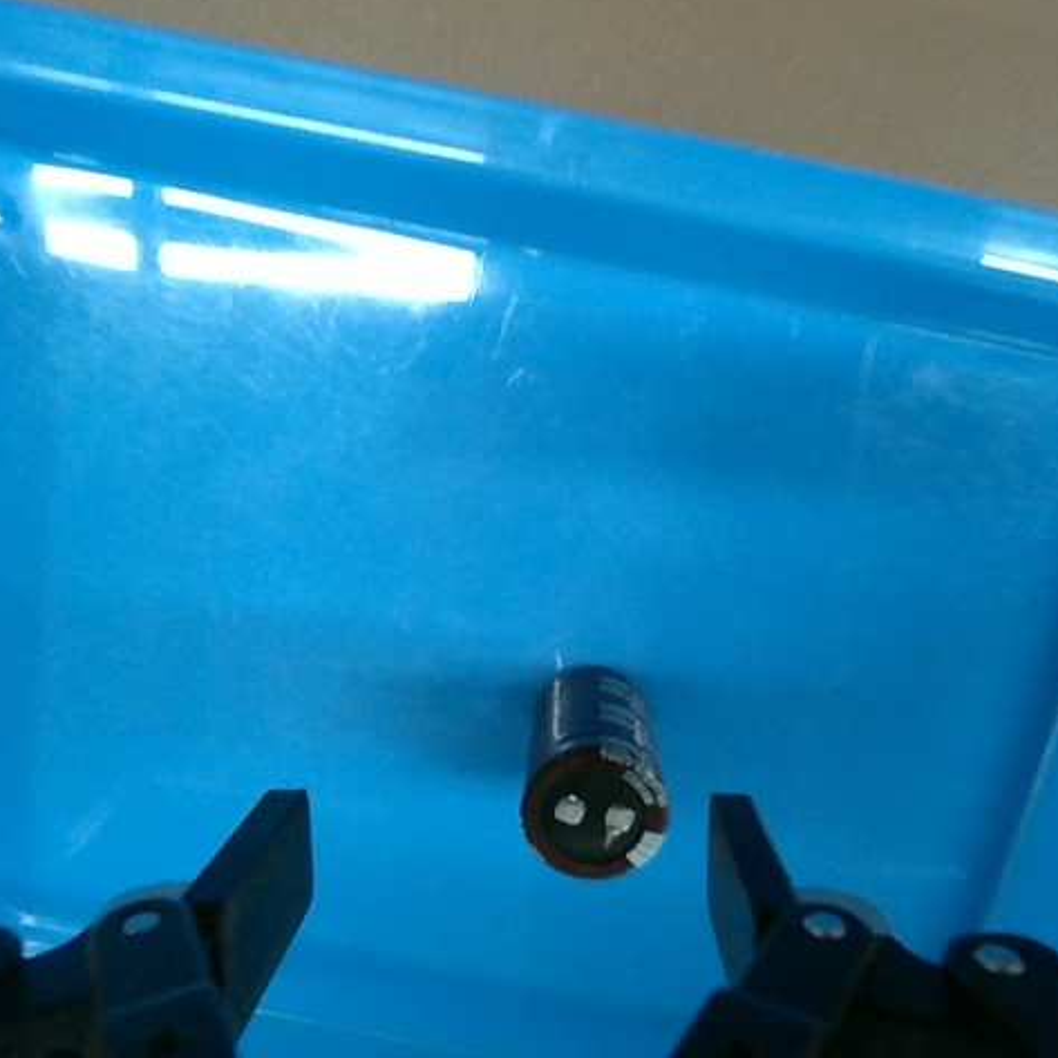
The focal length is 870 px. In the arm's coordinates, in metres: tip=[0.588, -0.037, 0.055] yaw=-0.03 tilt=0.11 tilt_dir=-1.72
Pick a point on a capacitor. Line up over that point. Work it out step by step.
Capacitor: pixel (596, 799)
Where the gripper would land: (524, 730)
Offset right in the image ≈ 0.017 m
Offset up in the image ≈ 0.007 m (measured in the arm's xy plane; from this camera angle, the point appears below the landing spot)
Image right, in the arm's axes = (cos(yaw), sin(yaw)) = (cos(-0.03), sin(-0.03)) = (1.000, -0.030)
Image up, in the arm's axes = (-sin(yaw), cos(yaw)) = (0.030, 1.000)
Move = offset right * image right + offset up * image up = 0.017 * (1.000, -0.030) + 0.007 * (0.030, 1.000) = (0.017, 0.006) m
New position = tip + move = (0.588, -0.037) + (0.017, 0.006) = (0.605, -0.031) m
Distance to move = sqrt(0.017^2 + 0.006^2) = 0.018 m
Already lined up (within 0.02 m)? 0.018 < 0.02, so yes
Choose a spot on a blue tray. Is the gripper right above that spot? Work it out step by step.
Blue tray: pixel (298, 408)
Where the gripper would land: (524, 730)
Offset right in the image ≈ -0.051 m
Offset up in the image ≈ 0.082 m
Image right, in the arm's axes = (cos(yaw), sin(yaw)) = (cos(-0.03), sin(-0.03)) = (1.000, -0.030)
Image up, in the arm's axes = (-sin(yaw), cos(yaw)) = (0.030, 1.000)
Move = offset right * image right + offset up * image up = -0.051 * (1.000, -0.030) + 0.082 * (0.030, 1.000) = (-0.049, 0.084) m
New position = tip + move = (0.588, -0.037) + (-0.049, 0.084) = (0.539, 0.047) m
Distance to move = sqrt((-0.049)^2 + 0.084^2) = 0.097 m
Lined up (within 0.02 m)? 0.097 >= 0.02, so no
